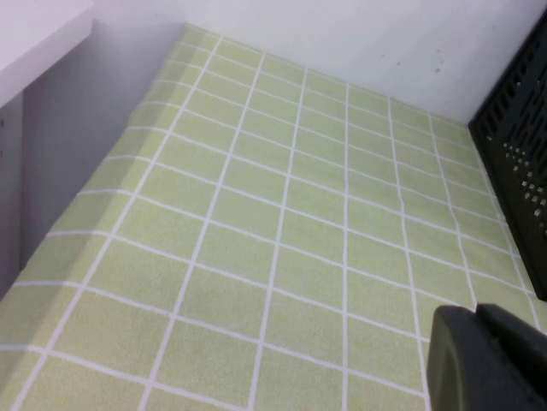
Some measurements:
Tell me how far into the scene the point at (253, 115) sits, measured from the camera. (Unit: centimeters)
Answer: Depth: 47.2 cm.
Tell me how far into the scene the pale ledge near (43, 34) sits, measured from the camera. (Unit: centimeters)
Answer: Depth: 46.4 cm.
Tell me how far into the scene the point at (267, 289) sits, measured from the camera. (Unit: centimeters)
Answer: Depth: 31.3 cm.
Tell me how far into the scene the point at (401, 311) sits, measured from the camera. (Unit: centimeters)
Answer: Depth: 33.9 cm.
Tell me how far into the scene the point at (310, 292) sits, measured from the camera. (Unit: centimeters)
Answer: Depth: 32.4 cm.
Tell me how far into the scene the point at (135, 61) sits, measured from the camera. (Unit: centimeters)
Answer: Depth: 60.5 cm.
